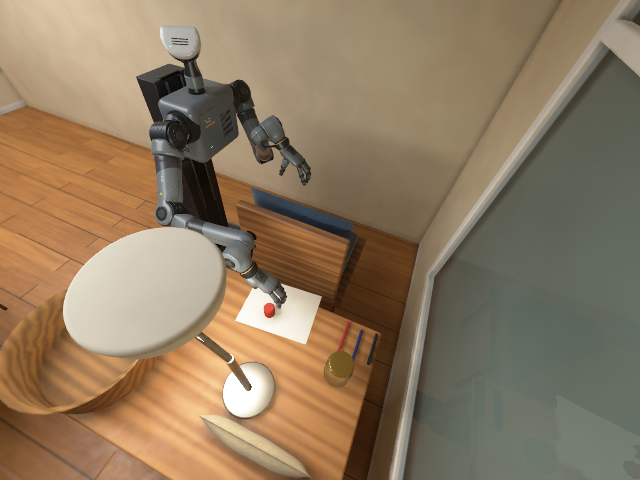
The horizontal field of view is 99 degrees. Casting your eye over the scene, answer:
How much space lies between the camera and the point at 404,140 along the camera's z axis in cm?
182.6

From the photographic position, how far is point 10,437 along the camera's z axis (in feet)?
4.428

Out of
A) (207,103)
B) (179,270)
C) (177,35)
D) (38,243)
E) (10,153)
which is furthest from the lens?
(10,153)

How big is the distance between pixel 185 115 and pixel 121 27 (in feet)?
6.022

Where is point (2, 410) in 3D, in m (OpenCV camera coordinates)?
(-1.651, 0.887, 1.414)

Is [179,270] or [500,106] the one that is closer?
[179,270]

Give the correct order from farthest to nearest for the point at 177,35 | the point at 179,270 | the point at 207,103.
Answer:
the point at 207,103 → the point at 177,35 → the point at 179,270

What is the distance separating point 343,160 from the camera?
211.8cm

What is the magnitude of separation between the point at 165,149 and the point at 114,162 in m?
2.398

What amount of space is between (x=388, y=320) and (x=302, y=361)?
1.068 metres

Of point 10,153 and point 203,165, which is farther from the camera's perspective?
point 10,153

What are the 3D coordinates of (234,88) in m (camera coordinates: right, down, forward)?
(-0.383, -0.679, 1.219)

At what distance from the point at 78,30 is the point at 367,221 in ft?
9.438

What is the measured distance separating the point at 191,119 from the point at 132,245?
2.329 feet

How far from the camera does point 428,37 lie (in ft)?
4.615

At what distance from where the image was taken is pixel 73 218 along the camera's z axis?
2.256 metres

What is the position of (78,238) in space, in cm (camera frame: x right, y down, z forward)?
(-189.5, -1.2, 213.5)

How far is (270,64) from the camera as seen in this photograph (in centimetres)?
181.8

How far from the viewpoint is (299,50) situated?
168.8 centimetres

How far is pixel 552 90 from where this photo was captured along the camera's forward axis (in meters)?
0.926

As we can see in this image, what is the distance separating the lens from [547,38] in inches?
45.66

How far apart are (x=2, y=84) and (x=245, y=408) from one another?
14.939 feet

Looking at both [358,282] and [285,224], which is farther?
[358,282]
